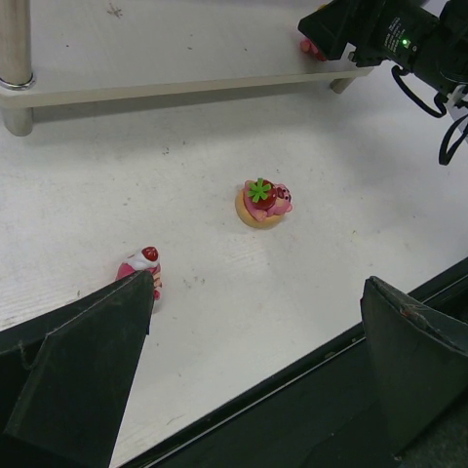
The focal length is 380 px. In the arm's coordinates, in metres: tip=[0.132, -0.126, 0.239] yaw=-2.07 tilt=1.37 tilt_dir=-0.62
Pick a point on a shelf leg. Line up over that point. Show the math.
Shelf leg: pixel (10, 29)
Spot straight below the gripper: (136, 359)
Offset right in the picture: about -0.138 m
Offset up in the picture: about 0.189 m
Picture right, in the arm's axes = (cos(yaw), sin(yaw)) = (cos(-2.07), sin(-2.07)) = (-0.479, -0.878)
Picture up, in the arm's axes = (-sin(yaw), cos(yaw)) = (0.878, -0.479)
Move = offset right * picture right + offset up * picture up = -0.138 * (-0.479, -0.878) + 0.189 * (0.878, -0.479) = (0.232, 0.031) m
Target = tip + move = (0.132, -0.126) + (0.232, 0.031) = (0.364, -0.095) m
Length of the move = sqrt(0.232^2 + 0.031^2) = 0.234 m
Already lined up (within 0.02 m)? 0.234 >= 0.02, so no
